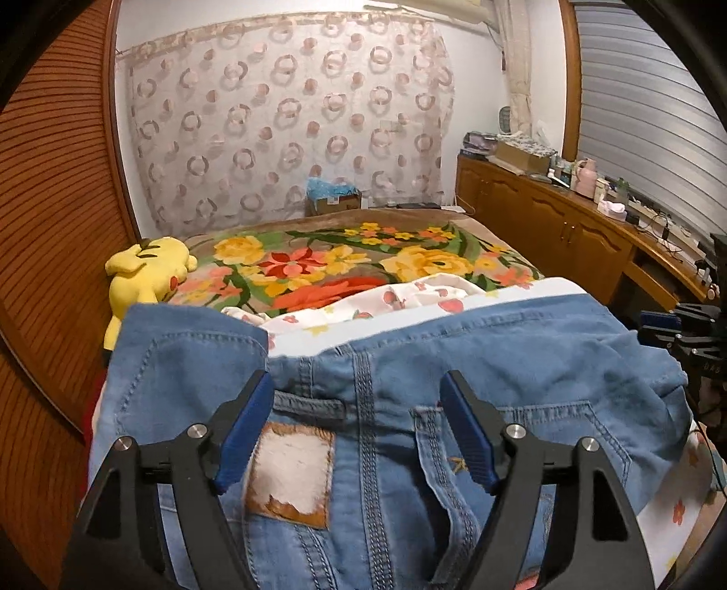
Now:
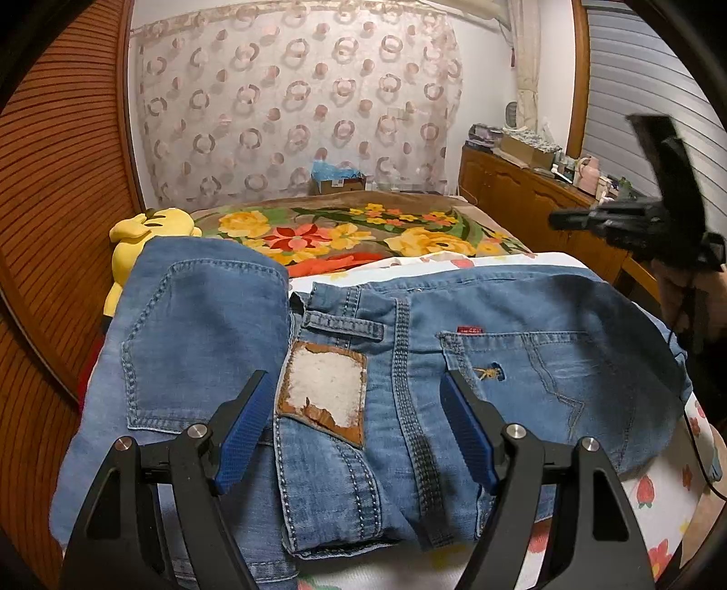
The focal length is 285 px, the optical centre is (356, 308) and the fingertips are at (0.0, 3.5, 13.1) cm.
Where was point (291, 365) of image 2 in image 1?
[258, 455]
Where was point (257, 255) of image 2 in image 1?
[235, 320]
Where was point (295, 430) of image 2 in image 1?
[261, 525]
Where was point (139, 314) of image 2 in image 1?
[128, 386]
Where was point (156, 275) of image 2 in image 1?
[140, 345]
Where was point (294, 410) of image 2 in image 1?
[259, 507]
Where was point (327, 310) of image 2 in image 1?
[287, 390]
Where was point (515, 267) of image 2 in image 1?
[506, 307]
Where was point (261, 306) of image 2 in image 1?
[236, 384]
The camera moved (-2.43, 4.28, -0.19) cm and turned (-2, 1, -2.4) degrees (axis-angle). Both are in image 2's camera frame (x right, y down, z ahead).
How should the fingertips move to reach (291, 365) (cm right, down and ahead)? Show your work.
In image 1: (258, 455)
Lens distortion: too large to triangulate
Depth by eye: about 14.5 cm
Right of the camera = (x - centre x) * depth / focal length = (291 - 356) * 14.5 / 285 = -3.3 cm
Down from the camera = (y - centre y) * depth / focal length = (365 - 308) * 14.5 / 285 = 2.9 cm
From the fingertips = (right, down, depth) - fingertips = (-3.3, 2.9, 14.5) - (0.0, 3.5, 13.1) = (-3.3, -0.6, 1.4) cm
Between the fingers? no
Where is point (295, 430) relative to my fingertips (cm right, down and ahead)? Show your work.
In image 1: (261, 525)
Lens distortion: too large to triangulate
Depth by eye: about 11.2 cm
Right of the camera: about -2.7 cm
Down from the camera: about 5.2 cm
From the fingertips = (right, down, depth) - fingertips = (-2.7, 5.2, 11.2) - (0.0, 3.5, 13.1) = (-2.7, 1.7, -1.9) cm
Between the fingers? maybe
